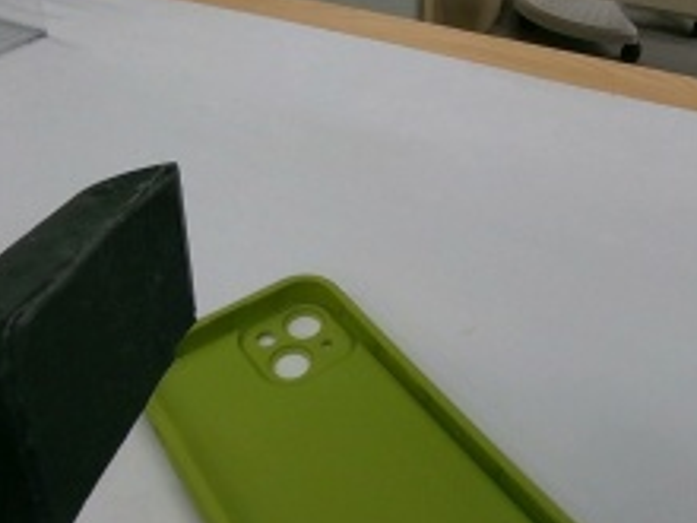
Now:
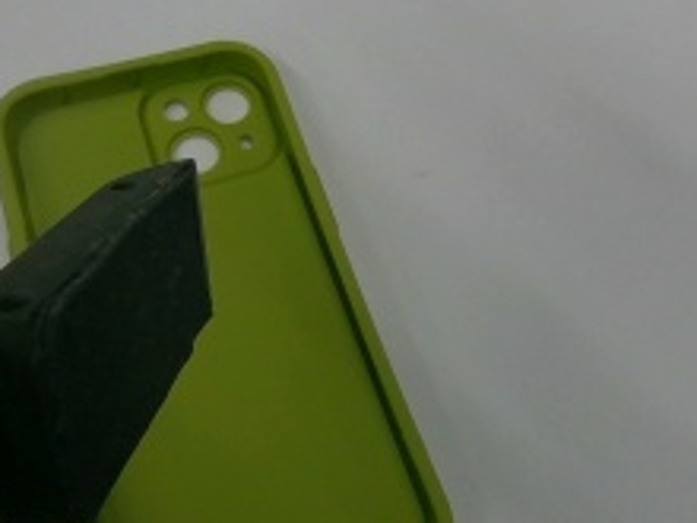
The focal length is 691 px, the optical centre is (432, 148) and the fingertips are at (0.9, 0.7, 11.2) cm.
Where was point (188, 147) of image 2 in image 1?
[283, 363]
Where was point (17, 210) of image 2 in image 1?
[174, 433]
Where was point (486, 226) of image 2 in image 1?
[538, 352]
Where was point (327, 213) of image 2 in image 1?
[413, 370]
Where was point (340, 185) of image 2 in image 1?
[413, 350]
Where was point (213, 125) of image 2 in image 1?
[298, 341]
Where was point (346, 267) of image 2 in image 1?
[443, 400]
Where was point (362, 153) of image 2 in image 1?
[419, 330]
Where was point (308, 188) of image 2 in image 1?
[390, 354]
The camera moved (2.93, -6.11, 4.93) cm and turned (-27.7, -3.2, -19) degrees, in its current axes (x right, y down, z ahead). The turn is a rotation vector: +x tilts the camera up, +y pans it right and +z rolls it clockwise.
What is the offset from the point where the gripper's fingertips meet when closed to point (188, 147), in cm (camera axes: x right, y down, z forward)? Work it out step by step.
Match in image 1: (283, 363)
Lens distortion: small
Corrected for the turn = (283, 363) rotated by (27.7, 3.2, 19) degrees = (320, -26)
Parallax in y = -26 - 147 = -173 px
Pixels from centre = -26 - 148 = -174 px
Depth = (focal length · move down - pixels from centre · move ahead) / parallax = (691 · (-6.11) - (-174) · 4.93) / (-173) = (-4222.01 - (-857.82)) / (-173) = -3364.19 / (-173) = 19.4 cm
Right of the camera = (x - centre x) · depth / focal length = (188 - 432) · 19.4 / 691 = -6.9 cm
Down from the camera = (y - centre y) · depth / focal length = (147 - 148) · 19.4 / 691 = 0.0 cm
From the fingertips = (right, down, depth) - fingertips = (-6.9, 0.0, 19.4) - (0.9, 0.7, 11.2) = (-7.8, -0.7, 8.2) cm
Between the fingers? no
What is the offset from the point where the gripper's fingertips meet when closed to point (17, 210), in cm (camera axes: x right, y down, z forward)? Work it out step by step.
Match in image 1: (174, 433)
Lens distortion: small
Corrected for the turn = (174, 433) rotated by (27.7, 3.2, 19) degrees = (208, 2)
Parallax in y = 2 - 210 = -208 px
Pixels from centre = 2 - 148 = -146 px
Depth = (focal length · move down - pixels from centre · move ahead) / parallax = (691 · (-6.11) - (-146) · 4.93) / (-208) = (-4222.01 - (-719.78)) / (-208) = -3502.23 / (-208) = 16.8 cm
Right of the camera = (x - centre x) · depth / focal length = (17 - 432) · 16.8 / 691 = -10.1 cm
Down from the camera = (y - centre y) · depth / focal length = (210 - 148) · 16.8 / 691 = 1.5 cm
From the fingertips = (right, down, depth) - fingertips = (-10.1, 1.5, 16.8) - (0.9, 0.7, 11.2) = (-11.0, 0.8, 5.6) cm
Between the fingers? no
